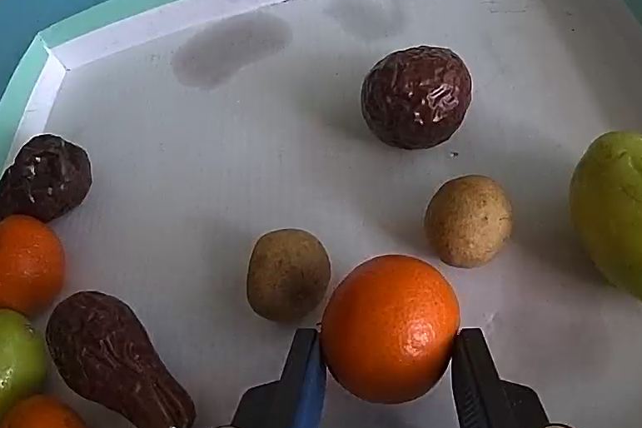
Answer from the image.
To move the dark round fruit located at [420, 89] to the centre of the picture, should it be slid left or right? left
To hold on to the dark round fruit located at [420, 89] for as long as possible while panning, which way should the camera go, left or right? right
